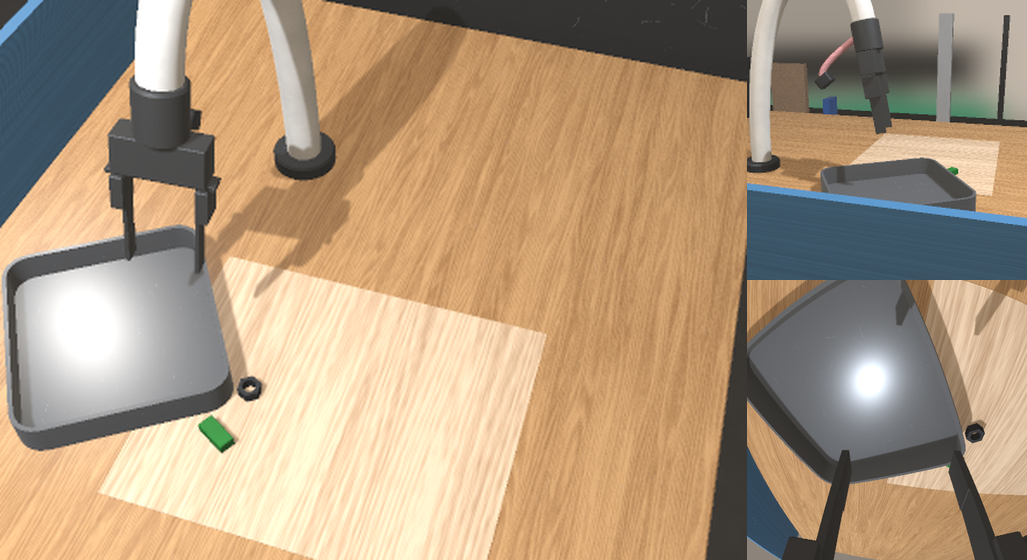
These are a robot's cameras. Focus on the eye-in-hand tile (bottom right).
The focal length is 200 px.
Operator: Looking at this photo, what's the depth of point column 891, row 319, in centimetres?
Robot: Roughly 20.1 centimetres.
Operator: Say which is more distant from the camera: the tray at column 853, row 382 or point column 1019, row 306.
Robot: The tray at column 853, row 382.
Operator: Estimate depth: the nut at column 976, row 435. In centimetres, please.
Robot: Roughly 28.9 centimetres.
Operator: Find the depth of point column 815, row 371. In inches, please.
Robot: Roughly 9.9 inches.
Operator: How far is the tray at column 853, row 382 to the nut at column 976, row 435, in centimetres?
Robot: Roughly 19.6 centimetres.
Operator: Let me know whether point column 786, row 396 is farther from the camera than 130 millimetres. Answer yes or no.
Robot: Yes.
